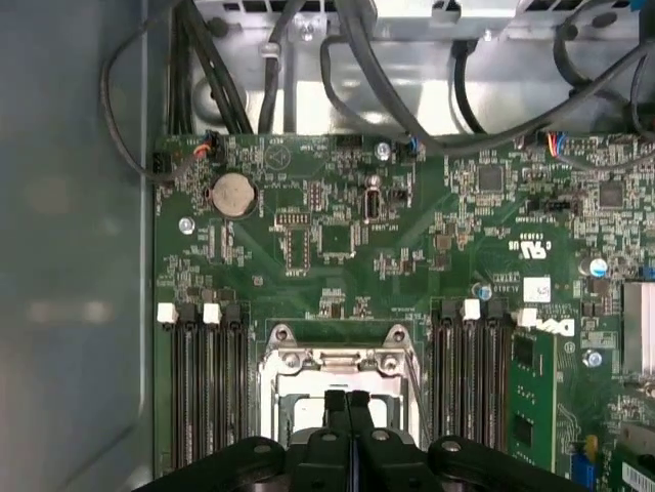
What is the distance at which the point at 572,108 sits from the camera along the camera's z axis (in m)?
0.18

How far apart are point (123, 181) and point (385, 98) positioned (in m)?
0.11

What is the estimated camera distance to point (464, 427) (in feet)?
0.62

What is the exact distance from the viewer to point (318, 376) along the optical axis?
188mm

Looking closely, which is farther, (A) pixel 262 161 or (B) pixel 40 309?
(A) pixel 262 161

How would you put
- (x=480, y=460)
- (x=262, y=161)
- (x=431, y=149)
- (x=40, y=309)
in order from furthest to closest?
(x=262, y=161)
(x=431, y=149)
(x=40, y=309)
(x=480, y=460)

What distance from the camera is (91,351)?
0.15 meters

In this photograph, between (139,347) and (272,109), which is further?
(272,109)

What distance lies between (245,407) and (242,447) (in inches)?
3.70

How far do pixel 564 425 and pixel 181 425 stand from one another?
0.601 feet

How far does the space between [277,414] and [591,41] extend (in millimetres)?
246

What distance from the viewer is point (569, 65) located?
180 millimetres

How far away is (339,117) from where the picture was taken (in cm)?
20.9

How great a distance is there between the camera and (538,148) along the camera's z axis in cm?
19.3

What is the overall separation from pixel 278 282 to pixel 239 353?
38mm

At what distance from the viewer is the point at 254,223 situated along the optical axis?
0.642 ft

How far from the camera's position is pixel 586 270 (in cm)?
19.1

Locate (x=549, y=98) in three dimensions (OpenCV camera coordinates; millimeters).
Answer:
(115, -78, 206)

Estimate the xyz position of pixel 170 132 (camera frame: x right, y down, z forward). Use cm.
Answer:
(-7.9, -6.0, 20.7)

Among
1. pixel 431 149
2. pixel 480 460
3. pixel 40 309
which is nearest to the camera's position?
pixel 480 460

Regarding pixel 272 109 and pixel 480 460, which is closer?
pixel 480 460

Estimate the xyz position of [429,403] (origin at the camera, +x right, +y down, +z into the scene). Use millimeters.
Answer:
(49, 72, 191)

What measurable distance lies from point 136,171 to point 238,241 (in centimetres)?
5.6
